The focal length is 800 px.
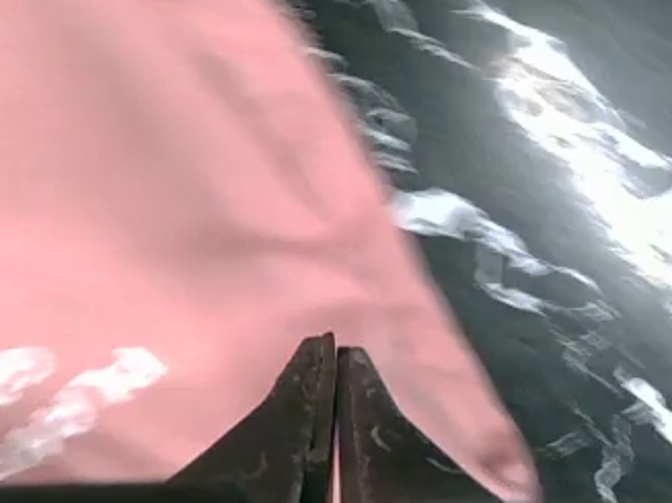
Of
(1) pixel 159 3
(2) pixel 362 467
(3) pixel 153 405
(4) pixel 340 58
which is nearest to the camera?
(2) pixel 362 467

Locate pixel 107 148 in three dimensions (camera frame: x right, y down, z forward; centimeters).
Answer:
(-6.1, -2.7, 21.5)

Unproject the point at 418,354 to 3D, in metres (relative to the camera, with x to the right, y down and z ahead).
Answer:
(0.024, 0.029, 0.229)

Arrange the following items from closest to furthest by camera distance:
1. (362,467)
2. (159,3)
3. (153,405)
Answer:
1. (362,467)
2. (159,3)
3. (153,405)

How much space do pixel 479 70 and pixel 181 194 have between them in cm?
10.5

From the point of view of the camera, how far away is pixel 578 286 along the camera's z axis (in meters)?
0.267

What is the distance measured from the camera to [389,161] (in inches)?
10.32

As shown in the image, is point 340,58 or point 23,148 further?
point 340,58

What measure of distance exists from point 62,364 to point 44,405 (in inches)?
0.56

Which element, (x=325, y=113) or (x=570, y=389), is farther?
(x=570, y=389)

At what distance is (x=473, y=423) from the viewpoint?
226mm

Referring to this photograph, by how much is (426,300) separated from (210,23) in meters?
0.098

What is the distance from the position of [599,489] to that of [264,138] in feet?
0.557

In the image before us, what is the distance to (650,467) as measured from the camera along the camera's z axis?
10.85 inches

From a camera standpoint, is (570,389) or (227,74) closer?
(227,74)

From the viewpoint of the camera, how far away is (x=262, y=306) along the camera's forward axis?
0.723 feet

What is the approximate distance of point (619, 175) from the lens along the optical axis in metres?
0.261

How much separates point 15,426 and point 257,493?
17.7 centimetres

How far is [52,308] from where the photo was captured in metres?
0.224

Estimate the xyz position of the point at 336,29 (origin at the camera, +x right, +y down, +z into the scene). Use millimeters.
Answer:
(0, -71, 256)

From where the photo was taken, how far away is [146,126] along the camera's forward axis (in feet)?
0.702

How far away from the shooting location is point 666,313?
26.7 centimetres

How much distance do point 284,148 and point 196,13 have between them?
1.68 inches
